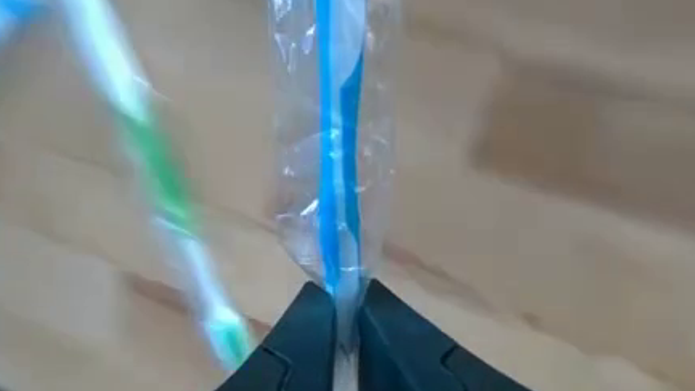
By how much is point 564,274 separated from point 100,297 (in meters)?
0.196

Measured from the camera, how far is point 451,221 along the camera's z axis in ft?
0.643

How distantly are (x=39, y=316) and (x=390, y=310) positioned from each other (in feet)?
0.720

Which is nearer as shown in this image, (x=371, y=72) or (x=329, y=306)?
(x=329, y=306)

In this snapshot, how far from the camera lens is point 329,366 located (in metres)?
0.068

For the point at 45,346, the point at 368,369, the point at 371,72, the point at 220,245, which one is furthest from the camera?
the point at 45,346

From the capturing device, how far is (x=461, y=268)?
0.656 ft

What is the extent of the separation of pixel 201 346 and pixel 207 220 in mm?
61

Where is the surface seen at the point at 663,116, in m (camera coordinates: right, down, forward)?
(0.100, -0.025, 0.177)

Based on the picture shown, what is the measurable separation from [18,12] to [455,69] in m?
0.173

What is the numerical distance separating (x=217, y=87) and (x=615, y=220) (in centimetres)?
15.0

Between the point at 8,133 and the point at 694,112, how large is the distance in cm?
26.0

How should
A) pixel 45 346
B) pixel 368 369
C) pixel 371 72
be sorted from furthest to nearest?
pixel 45 346
pixel 371 72
pixel 368 369

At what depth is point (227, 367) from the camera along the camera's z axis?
227 millimetres

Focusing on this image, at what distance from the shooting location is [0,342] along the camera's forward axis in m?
0.246

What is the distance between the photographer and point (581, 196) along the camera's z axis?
0.187 meters

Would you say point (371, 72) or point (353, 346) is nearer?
point (353, 346)

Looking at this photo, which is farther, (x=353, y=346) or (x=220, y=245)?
(x=220, y=245)

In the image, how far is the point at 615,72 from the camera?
176mm

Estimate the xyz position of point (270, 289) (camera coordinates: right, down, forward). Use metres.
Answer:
(-0.032, 0.039, 0.214)

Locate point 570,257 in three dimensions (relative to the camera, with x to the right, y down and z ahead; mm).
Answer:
(79, 22, 193)

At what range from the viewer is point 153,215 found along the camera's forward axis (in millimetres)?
214

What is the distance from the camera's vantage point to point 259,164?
0.661 ft
